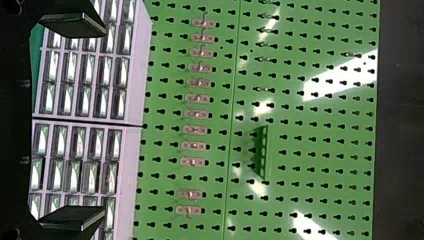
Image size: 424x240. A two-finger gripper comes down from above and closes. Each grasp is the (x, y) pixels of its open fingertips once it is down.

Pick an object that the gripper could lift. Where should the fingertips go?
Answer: [[254, 142], [273, 161]]

